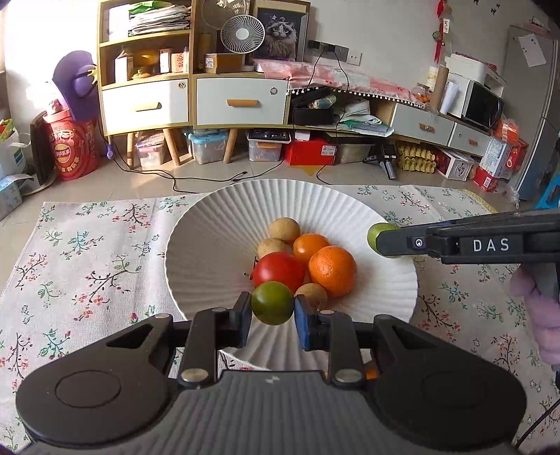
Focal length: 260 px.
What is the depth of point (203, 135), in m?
1.041
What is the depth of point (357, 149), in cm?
120.2
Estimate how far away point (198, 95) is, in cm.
86.1
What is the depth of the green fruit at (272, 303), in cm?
14.8
